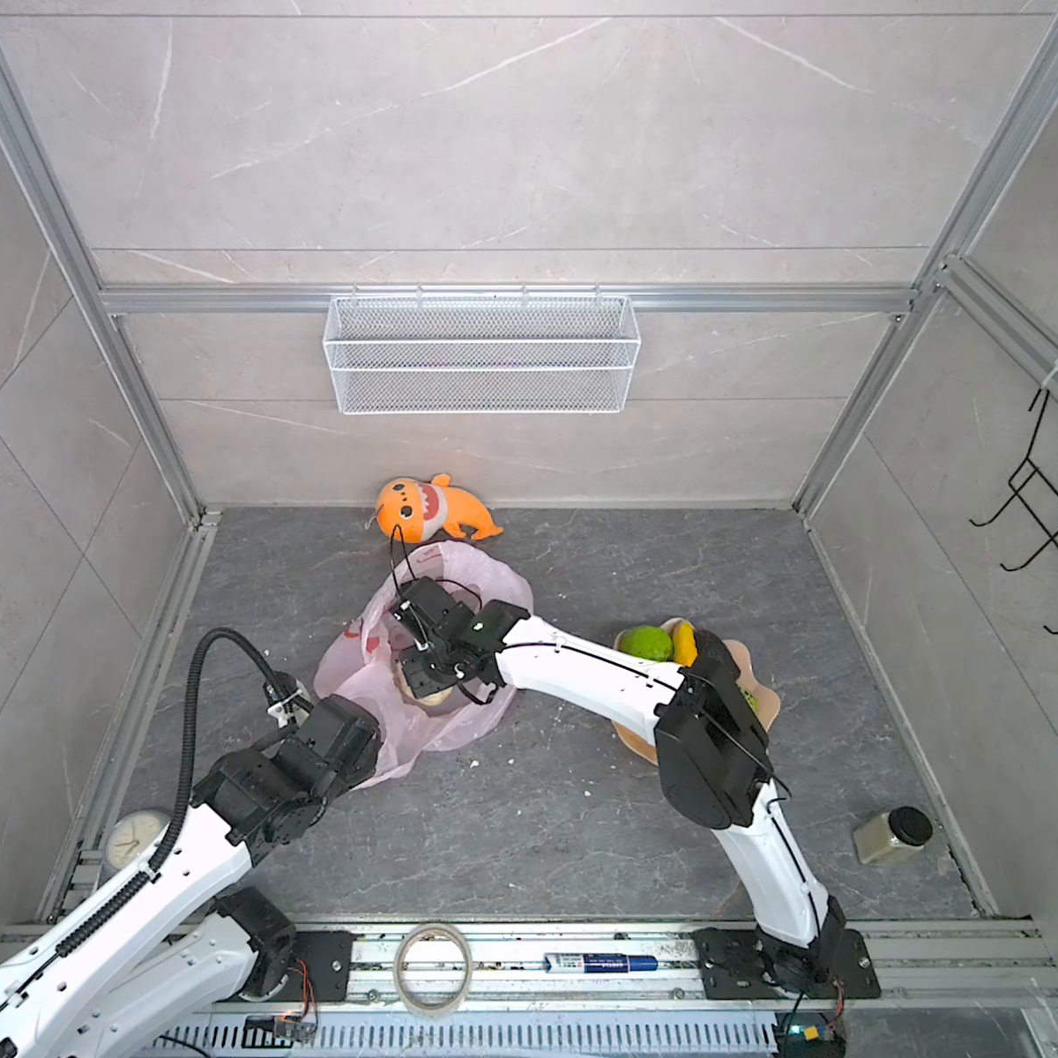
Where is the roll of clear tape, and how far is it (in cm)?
(431, 927), 76.4 cm
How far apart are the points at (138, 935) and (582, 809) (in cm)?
57.4
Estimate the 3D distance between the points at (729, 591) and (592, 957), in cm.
62.7
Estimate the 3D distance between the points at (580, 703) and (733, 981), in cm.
42.0
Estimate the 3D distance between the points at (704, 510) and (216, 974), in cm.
105.4
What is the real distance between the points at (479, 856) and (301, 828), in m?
0.348
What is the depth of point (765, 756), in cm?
57.6
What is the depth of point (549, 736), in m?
0.935
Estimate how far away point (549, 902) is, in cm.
80.0
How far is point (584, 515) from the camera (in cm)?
122.6
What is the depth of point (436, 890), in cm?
80.9
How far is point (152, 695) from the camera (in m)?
1.009
